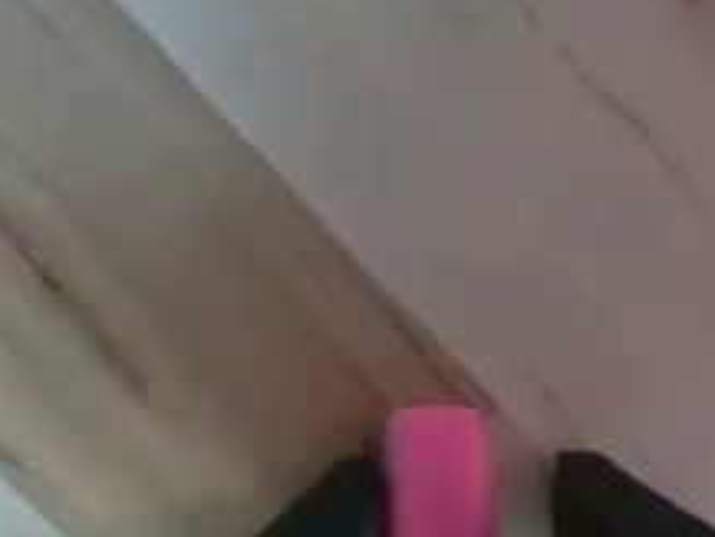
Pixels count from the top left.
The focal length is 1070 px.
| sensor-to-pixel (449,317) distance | 0.097 m. |
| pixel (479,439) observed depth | 0.096 m. |
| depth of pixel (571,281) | 0.096 m. |
